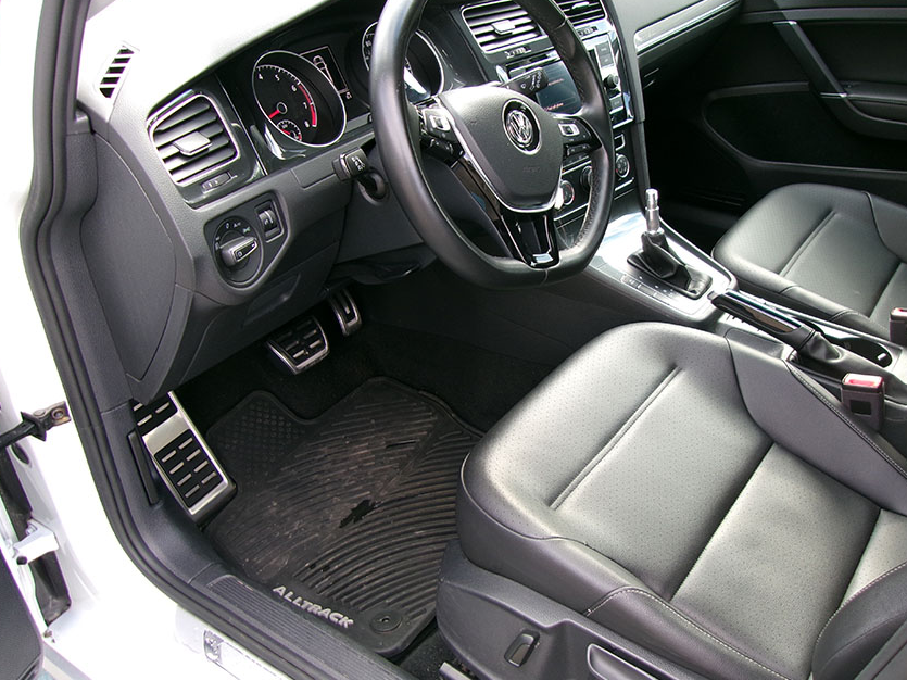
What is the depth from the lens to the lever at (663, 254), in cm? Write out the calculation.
Opposite edges: (645, 192), (706, 292)
Real size parallel to the image plane ≈ 18.3 cm
Apparent size = √((706 - 645)² + (292 - 192)²) = 117 px
Focal length ≈ 850 px
Depth = focal length · real size / apparent size = 850 · 18.3 / 117 = 132.9 cm
